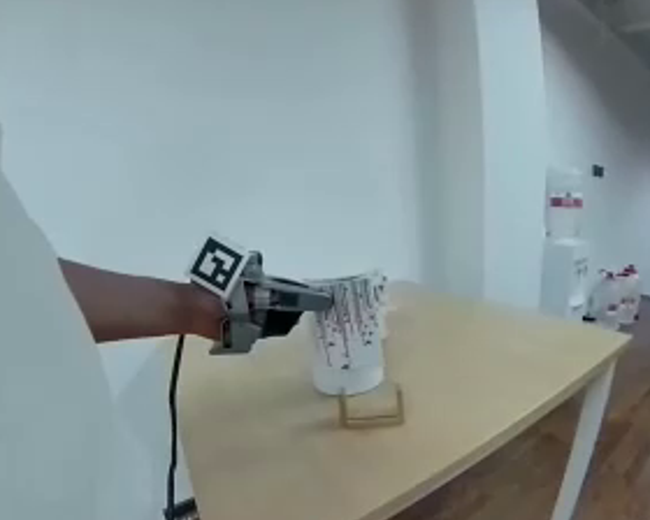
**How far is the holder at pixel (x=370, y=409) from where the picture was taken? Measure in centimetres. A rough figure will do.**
Somewhere near 52cm.

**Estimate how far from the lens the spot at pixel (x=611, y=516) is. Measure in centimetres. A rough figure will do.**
The spot at pixel (x=611, y=516) sits about 74cm away.

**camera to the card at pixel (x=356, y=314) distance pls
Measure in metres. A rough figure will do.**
The camera is 0.48m from the card at pixel (x=356, y=314).

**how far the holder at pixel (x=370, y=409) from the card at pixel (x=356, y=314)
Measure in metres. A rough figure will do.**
~0.17m

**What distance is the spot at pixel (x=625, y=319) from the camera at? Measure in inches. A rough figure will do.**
I'd say 85in.

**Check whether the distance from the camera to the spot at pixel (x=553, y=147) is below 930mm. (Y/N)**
N.

